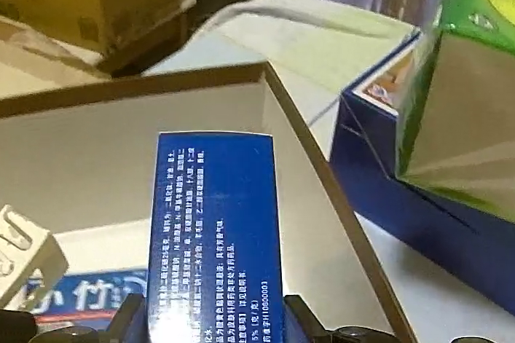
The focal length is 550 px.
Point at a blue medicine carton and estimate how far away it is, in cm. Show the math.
Location: (212, 278)
Endpoints: (145, 295), (282, 293)
Size in the image = √((282 − 145)² + (295 − 293)²) = 137 px
True size ≈ 3.4 cm
Distance = focal length × true size / size in the image = 550 × 3.4 / 137 = 13.6 cm
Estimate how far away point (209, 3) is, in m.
1.445
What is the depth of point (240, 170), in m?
0.154
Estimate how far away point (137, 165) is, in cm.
32.9
